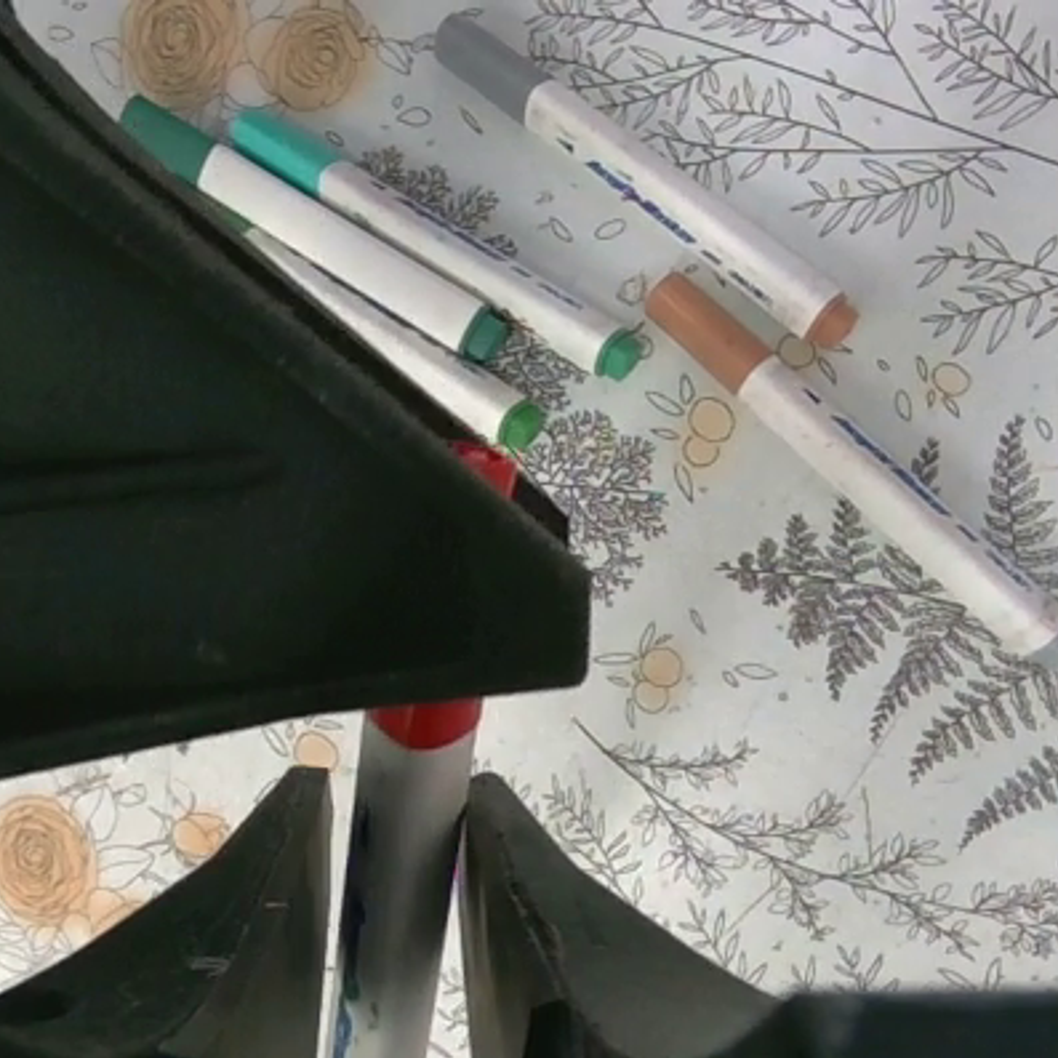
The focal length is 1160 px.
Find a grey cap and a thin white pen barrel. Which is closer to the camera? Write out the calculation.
Grey cap: at (478, 59), depth ≈ 28.4 cm
Thin white pen barrel: at (848, 459), depth ≈ 25.4 cm
Depths: 25.4 < 28.4
Closer: thin white pen barrel
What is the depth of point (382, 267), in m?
0.285
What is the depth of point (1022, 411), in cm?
25.1
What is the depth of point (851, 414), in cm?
26.3
